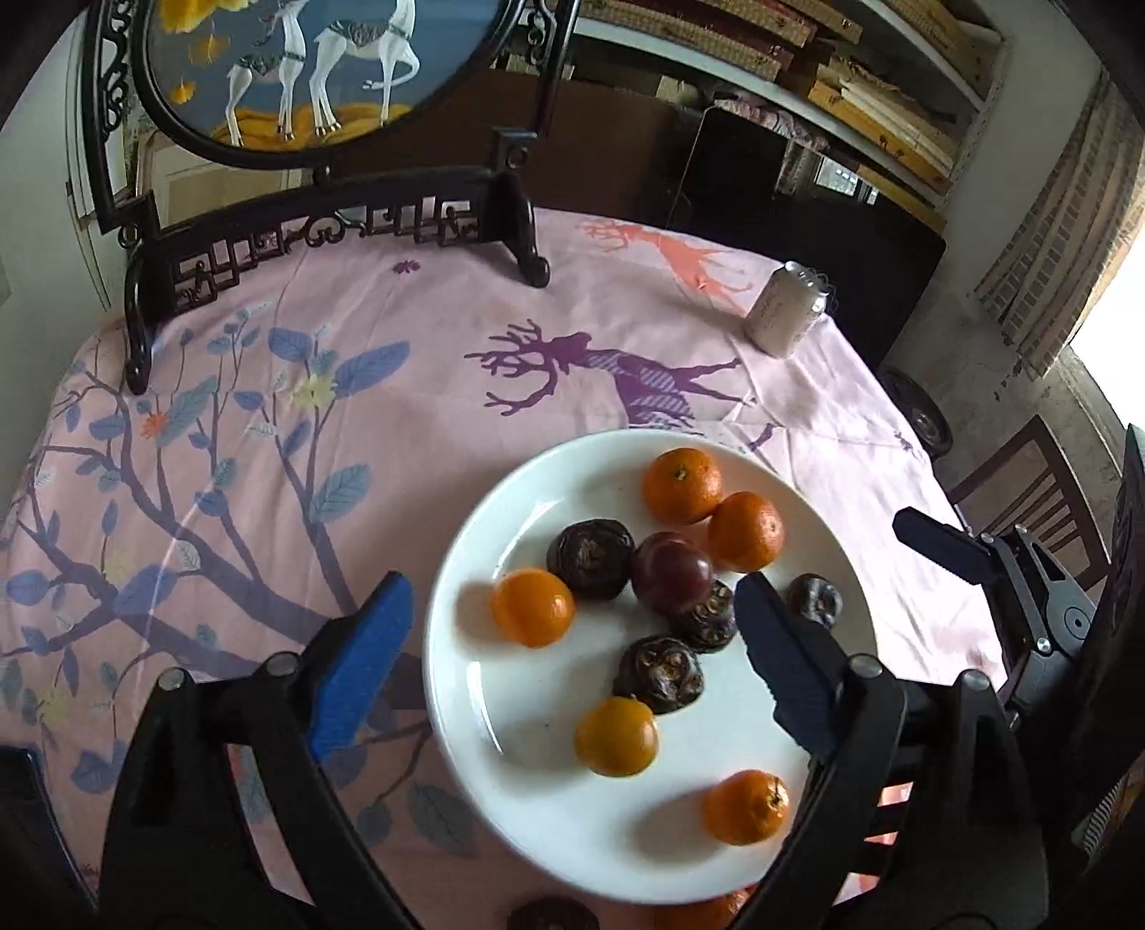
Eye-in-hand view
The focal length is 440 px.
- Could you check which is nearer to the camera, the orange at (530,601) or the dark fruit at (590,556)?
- The orange is nearer.
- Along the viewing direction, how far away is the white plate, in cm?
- I'd say 17.0 centimeters.
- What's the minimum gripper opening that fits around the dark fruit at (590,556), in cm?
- 4.2 centimeters, roughly.
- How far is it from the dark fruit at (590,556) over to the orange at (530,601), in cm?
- Roughly 4.3 centimeters.
